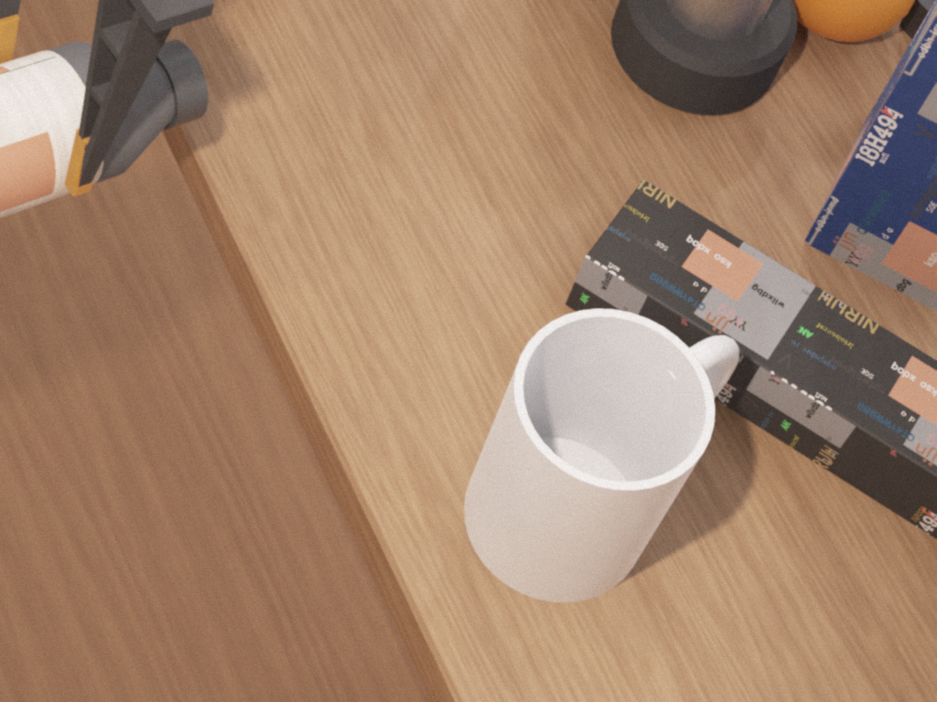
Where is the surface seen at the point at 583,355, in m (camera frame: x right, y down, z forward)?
(0.041, 0.001, 0.730)

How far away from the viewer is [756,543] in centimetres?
78.3

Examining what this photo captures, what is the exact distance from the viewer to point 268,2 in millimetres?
872

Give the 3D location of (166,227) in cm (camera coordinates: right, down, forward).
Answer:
(-24.9, -10.2, 167.5)

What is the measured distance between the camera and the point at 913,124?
777 mm

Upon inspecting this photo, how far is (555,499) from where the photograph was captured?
0.690 meters

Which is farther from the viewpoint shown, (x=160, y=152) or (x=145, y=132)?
(x=160, y=152)

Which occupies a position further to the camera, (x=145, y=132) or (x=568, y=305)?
(x=568, y=305)

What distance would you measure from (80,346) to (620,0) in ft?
2.716

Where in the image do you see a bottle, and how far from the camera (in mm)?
(56, 114), 685 mm

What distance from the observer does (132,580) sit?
1515 millimetres

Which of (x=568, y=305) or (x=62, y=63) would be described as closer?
(x=62, y=63)

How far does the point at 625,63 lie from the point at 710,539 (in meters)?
0.222

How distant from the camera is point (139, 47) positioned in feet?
2.036

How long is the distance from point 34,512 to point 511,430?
2.982 ft

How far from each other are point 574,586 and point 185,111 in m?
0.222

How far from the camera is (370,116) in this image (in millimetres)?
851

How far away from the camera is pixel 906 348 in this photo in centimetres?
79.5
